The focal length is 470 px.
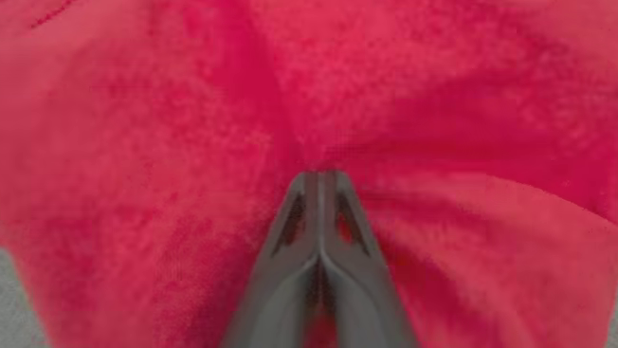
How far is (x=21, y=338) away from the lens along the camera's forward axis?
137mm

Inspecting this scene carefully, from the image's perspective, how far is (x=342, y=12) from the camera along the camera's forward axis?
0.115 metres

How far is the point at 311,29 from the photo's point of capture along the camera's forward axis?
0.379ft

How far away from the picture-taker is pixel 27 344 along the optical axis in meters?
0.136
